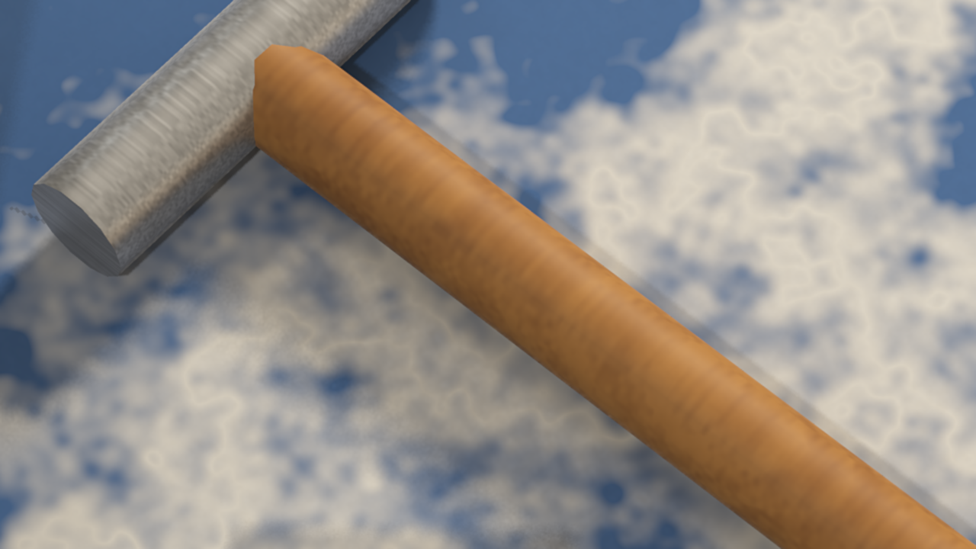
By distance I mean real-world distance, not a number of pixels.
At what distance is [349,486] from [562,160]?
0.307ft

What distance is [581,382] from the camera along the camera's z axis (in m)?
0.869

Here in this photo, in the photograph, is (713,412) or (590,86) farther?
(590,86)

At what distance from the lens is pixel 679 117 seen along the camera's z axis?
0.920 metres

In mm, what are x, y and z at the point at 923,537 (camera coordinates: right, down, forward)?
(89, 54, 840)

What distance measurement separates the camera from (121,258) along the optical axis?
88.5cm

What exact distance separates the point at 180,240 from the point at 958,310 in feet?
0.562

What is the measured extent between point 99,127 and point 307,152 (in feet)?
0.150

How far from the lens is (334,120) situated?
889 millimetres

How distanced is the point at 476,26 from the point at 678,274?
7.9cm

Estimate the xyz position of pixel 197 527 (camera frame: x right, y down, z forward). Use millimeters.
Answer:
(-61, 54, 869)

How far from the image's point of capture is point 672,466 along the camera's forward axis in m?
0.876

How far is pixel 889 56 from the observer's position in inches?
36.52

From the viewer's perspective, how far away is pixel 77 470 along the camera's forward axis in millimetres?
876

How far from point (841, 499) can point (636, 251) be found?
8.8cm

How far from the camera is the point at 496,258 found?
2.866ft

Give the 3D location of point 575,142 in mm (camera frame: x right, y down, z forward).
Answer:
(20, -29, 916)

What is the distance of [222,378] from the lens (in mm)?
887

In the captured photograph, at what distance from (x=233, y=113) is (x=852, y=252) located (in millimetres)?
139
